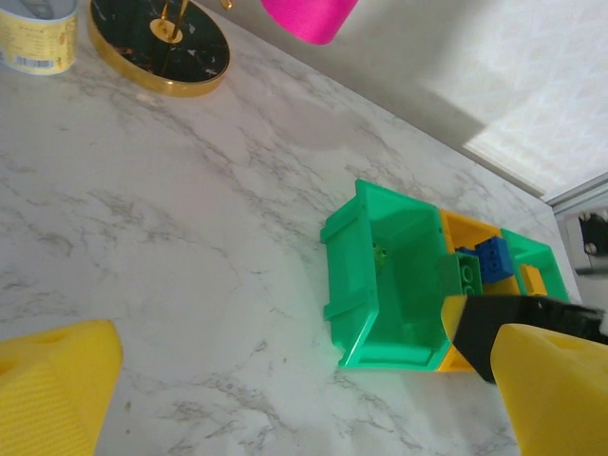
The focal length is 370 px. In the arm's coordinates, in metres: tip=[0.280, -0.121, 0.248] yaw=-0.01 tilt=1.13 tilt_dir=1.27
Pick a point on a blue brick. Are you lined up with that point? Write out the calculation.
Blue brick: at (492, 252)
Spot straight below the gripper: (136, 405)
Error right in the picture ≈ 0.340 m
Error up in the picture ≈ 0.178 m
Picture right, in the arm's axes = (cos(yaw), sin(yaw)) = (cos(-0.01), sin(-0.01)) = (1.000, -0.010)
Picture up, in the arm's axes = (-sin(yaw), cos(yaw)) = (0.010, 1.000)
Move = error right × picture right + error up × picture up = 0.340 × (1.000, -0.010) + 0.178 × (0.010, 1.000) = (0.342, 0.175) m
New position = tip + move = (0.280, -0.121) + (0.342, 0.175) = (0.622, 0.054) m
Distance to move = √(0.342² + 0.175²) = 0.384 m
Lined up (within 0.02 m)? 0.384 ≥ 0.02, so no
